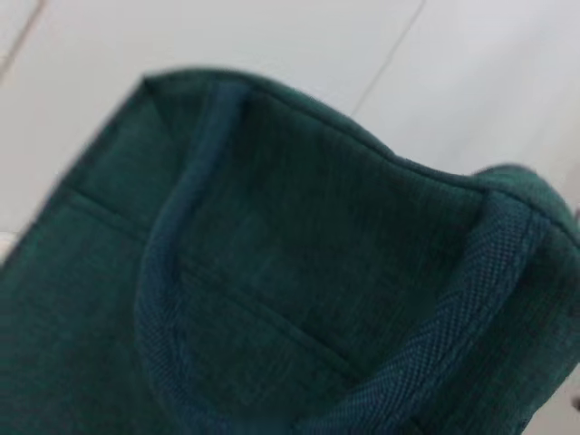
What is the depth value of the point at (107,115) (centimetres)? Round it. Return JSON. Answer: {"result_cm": 43}
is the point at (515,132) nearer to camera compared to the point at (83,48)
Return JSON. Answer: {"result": false}
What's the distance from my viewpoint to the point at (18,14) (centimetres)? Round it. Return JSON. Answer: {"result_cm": 35}
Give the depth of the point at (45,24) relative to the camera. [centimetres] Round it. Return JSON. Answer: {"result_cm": 37}
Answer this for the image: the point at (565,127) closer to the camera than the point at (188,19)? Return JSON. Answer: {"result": false}
